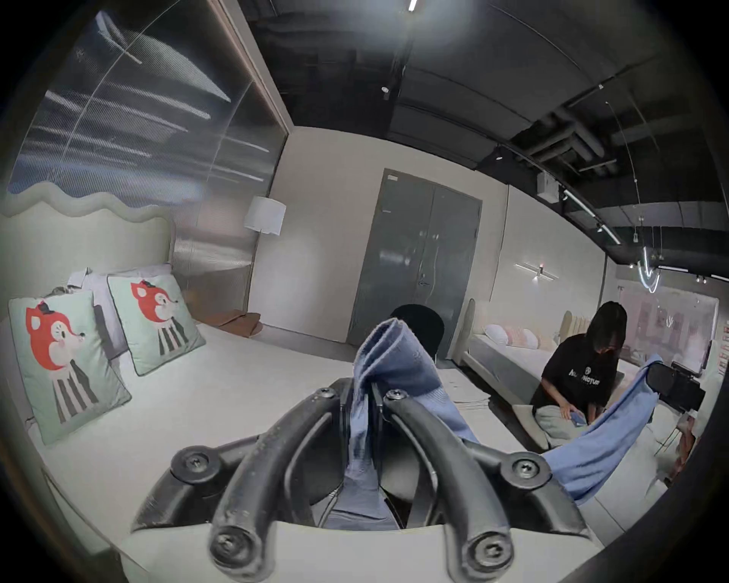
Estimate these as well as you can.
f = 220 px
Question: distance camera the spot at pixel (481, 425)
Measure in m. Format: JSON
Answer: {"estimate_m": 0.719}

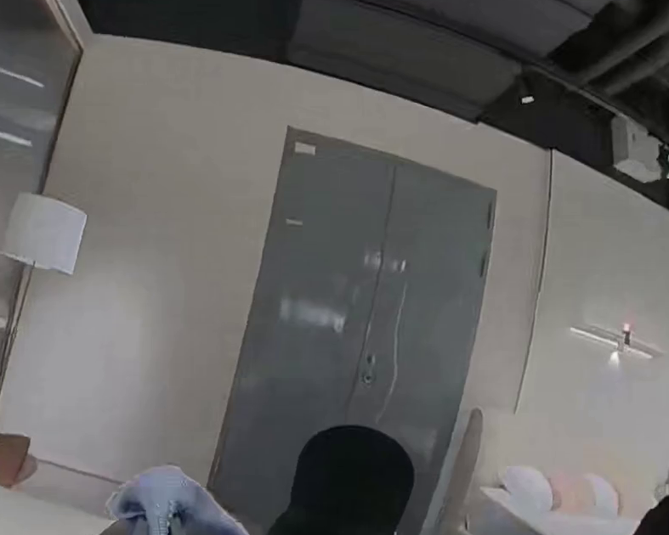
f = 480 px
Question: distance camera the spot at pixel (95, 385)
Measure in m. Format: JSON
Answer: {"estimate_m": 2.392}

